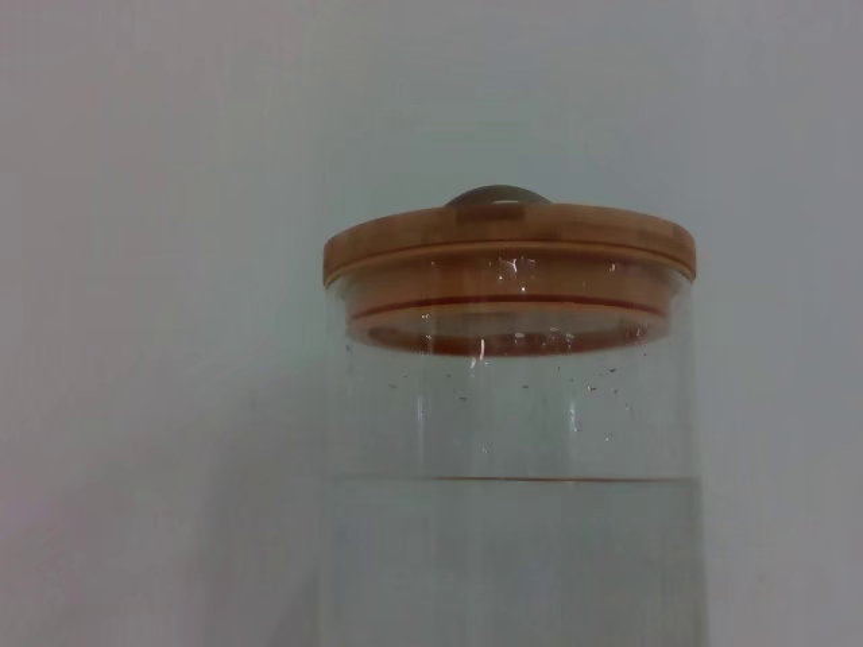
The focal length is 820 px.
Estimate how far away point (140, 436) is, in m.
0.41
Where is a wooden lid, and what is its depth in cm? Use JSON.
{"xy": [483, 221], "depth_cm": 27.0}
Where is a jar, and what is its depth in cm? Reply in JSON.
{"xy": [514, 475], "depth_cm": 28.7}
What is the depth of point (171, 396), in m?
0.41
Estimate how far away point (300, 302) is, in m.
0.44
